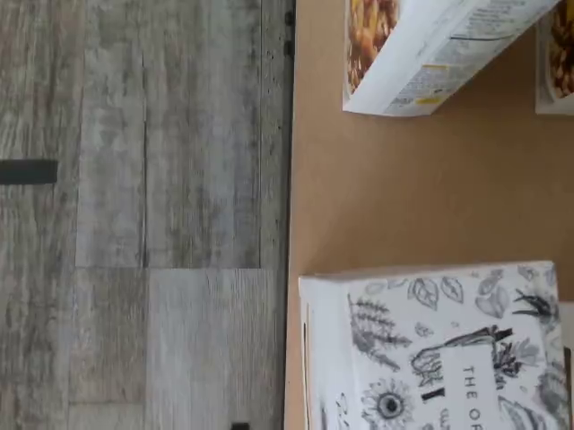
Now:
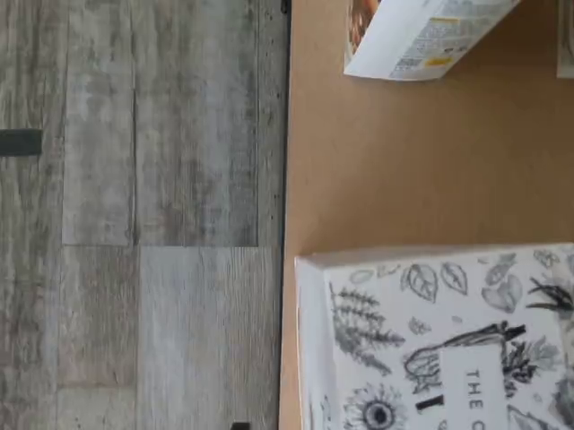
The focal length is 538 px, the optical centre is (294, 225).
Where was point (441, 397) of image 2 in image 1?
[442, 389]
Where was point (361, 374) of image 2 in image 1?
[376, 370]
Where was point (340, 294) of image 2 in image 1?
[357, 303]
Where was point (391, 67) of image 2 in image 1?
[386, 105]
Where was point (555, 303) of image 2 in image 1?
[536, 310]
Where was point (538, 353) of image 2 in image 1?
[523, 351]
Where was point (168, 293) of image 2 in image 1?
[175, 313]
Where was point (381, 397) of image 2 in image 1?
[392, 389]
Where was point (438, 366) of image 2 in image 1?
[439, 363]
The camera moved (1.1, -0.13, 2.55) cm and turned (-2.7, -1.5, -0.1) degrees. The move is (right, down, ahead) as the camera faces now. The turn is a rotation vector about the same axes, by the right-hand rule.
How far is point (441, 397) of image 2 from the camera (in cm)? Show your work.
In image 1: (442, 389)
Lens distortion: small
With the camera's turn undone = (442, 389) rotated by (2.7, 1.5, 0.1) degrees = (455, 363)
Parallax in y = 363 - 397 = -34 px
Pixels from centre = 363 - 225 = 138 px
Depth = (focal length * move down - pixels from centre * move ahead) / parallax = (538 * (-0.13) - 138 * 2.55) / (-34) = (-69.94 - 351.9) / (-34) = -421.84 / (-34) = 12.4 cm
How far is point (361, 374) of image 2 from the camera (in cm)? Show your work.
In image 1: (376, 370)
Lens distortion: small
With the camera's turn undone = (376, 370) rotated by (2.7, 1.5, 0.1) degrees = (389, 344)
Parallax in y = 344 - 374 = -30 px
Pixels from centre = 344 - 225 = 119 px
Depth = (focal length * move down - pixels from centre * move ahead) / parallax = (538 * (-0.13) - 119 * 2.55) / (-30) = (-69.94 - 303.45) / (-30) = -373.39 / (-30) = 12.4 cm
